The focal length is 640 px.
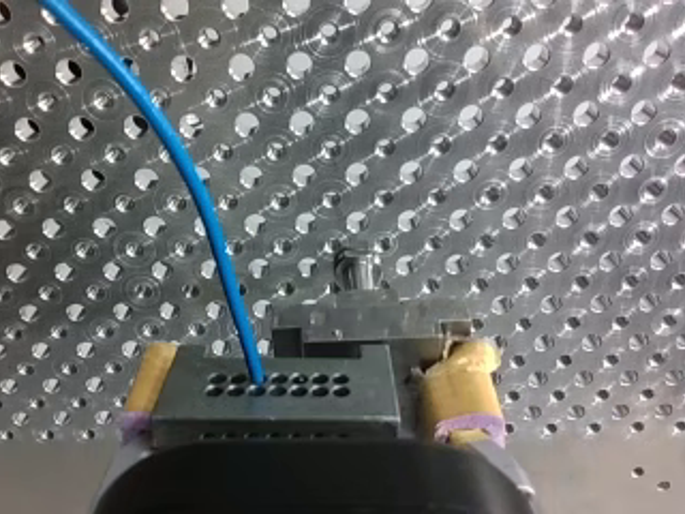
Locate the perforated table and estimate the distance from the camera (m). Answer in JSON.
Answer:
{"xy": [544, 161], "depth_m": 0.242}

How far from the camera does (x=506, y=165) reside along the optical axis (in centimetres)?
24.2

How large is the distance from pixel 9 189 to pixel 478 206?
180mm

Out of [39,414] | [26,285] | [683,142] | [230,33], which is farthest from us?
[39,414]

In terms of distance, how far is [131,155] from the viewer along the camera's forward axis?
0.778 ft

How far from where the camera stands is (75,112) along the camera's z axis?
229 millimetres

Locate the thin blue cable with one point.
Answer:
(191, 180)

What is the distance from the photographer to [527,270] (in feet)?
0.865

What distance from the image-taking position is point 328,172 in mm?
242

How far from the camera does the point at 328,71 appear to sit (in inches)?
8.83

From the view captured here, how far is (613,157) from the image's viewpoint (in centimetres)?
24.1

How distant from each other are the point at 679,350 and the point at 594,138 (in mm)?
108

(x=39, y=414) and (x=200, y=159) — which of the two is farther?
(x=39, y=414)

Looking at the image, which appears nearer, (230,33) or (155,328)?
(230,33)

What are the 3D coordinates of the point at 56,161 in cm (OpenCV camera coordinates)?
(-10.7, -3.6, 23.8)

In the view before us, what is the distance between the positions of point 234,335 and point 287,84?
0.364 ft

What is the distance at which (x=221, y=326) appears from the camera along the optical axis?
0.275m

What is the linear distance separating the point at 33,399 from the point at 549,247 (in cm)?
24.0

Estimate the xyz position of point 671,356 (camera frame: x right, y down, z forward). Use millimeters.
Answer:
(141, 43, 285)
